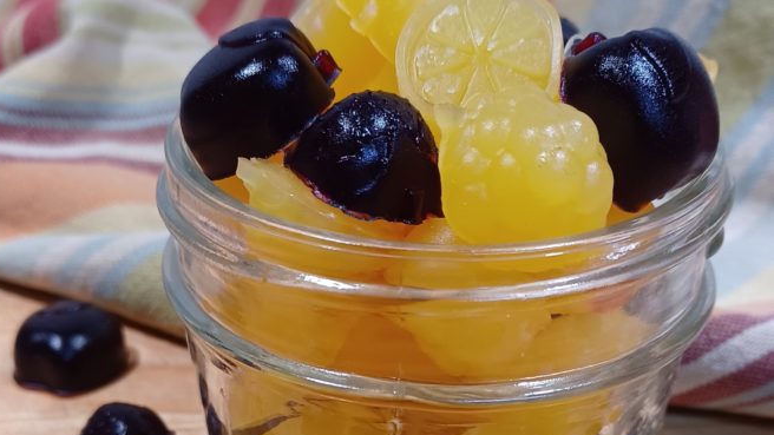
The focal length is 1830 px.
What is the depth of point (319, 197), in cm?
22.1
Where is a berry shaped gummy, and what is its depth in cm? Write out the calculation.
Position in the image: (645, 110)
Edges: (612, 37), (680, 184)
Size in the image = sqrt((680 - 612)**2 + (184 - 37)**2) = 162 px
Physical size ~ 2.0 cm
Distance = focal length * physical size / size in the image = 1830 * 2.0 / 162 = 22.6 cm
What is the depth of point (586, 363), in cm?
23.1
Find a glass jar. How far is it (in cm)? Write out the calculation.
Position in the image: (433, 394)
Edges: (202, 394), (666, 394)
Size in the image = 666 - 202 = 464 px
Physical size ~ 6.0 cm
Distance = focal length * physical size / size in the image = 1830 * 6.0 / 464 = 23.7 cm
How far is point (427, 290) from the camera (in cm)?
21.7
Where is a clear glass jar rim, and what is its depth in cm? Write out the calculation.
Position in the image: (607, 239)
Edges: (166, 196), (713, 230)
Size in the image = sqrt((713 - 166)**2 + (230 - 196)**2) = 548 px
Physical size ~ 6.8 cm
Distance = focal length * physical size / size in the image = 1830 * 6.8 / 548 = 22.7 cm
